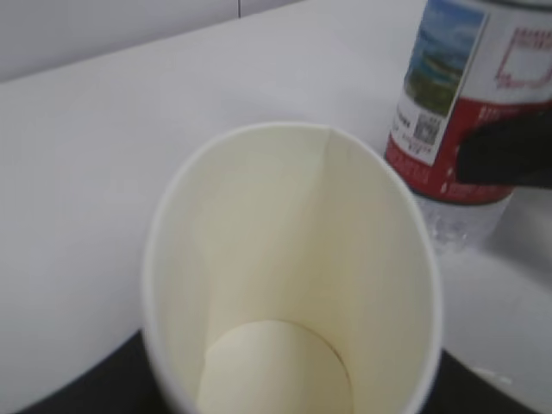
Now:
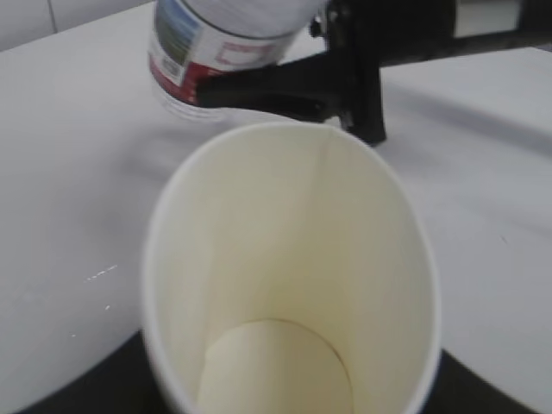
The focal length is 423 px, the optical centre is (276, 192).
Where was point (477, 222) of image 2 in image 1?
out of view
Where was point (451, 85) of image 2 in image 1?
out of view
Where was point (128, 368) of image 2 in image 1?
on the gripper
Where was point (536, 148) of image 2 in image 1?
out of view
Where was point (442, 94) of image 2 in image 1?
out of view
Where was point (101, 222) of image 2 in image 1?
hidden
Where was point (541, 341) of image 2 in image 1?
out of view
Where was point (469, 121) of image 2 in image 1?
out of view
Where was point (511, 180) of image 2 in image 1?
out of view
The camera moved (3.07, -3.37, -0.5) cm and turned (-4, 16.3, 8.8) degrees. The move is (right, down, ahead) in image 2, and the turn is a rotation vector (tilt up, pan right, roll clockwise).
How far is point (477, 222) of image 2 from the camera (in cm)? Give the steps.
Match in image 1: out of view, so can't triangulate
Depth by eye: about 28.7 cm
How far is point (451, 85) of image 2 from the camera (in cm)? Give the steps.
Match in image 1: out of view, so can't triangulate
Depth by eye: about 45.1 cm
